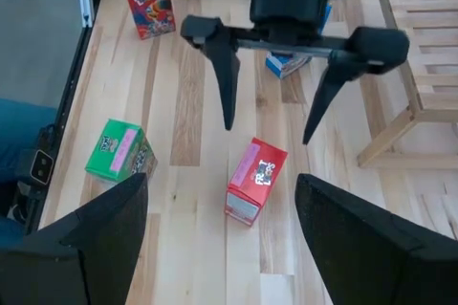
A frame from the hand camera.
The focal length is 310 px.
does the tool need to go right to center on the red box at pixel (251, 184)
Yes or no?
Yes
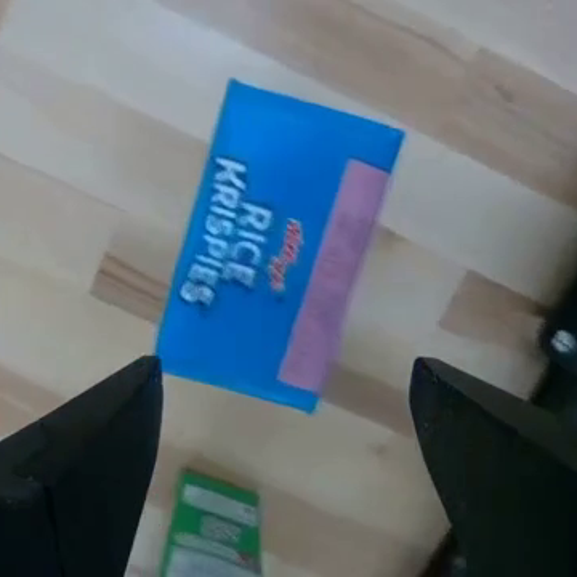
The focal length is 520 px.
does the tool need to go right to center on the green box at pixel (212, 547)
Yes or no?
No
